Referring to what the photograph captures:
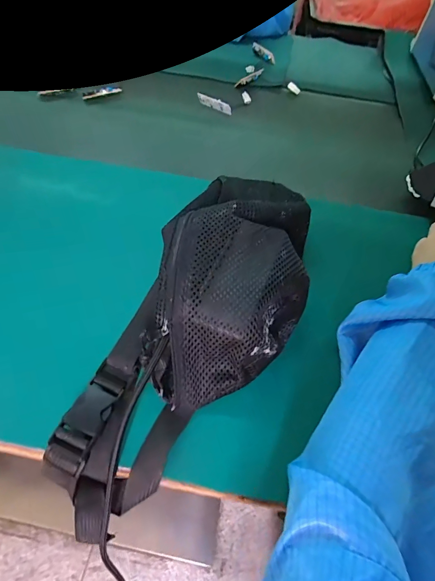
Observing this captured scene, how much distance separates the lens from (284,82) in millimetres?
662

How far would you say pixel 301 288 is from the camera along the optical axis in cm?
29.8

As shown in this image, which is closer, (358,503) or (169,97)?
(358,503)

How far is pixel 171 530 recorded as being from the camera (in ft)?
2.70

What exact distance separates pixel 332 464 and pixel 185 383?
0.12 meters

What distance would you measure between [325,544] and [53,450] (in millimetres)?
194

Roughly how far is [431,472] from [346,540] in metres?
0.09

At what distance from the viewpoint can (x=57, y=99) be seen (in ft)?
1.85

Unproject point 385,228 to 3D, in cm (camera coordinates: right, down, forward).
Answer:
(20.6, -7.6, 40.4)

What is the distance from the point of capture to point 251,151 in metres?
0.54

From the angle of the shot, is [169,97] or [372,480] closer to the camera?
[372,480]

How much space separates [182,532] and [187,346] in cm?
79.2

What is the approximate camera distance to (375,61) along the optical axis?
0.77m

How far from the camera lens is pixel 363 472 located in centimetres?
19.9

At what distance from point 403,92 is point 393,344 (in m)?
0.63

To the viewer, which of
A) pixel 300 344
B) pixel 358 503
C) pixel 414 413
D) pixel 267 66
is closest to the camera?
pixel 358 503

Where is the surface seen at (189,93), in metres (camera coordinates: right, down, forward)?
(-0.051, -0.355, 0.592)

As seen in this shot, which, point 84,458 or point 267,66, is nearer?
point 84,458

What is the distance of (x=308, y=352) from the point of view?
0.32m

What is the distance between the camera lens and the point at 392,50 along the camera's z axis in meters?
0.75

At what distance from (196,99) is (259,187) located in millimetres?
311

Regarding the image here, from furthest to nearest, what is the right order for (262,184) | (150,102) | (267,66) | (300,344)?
(267,66), (150,102), (262,184), (300,344)

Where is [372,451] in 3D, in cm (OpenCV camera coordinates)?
(9.6, 10.1, 20.5)
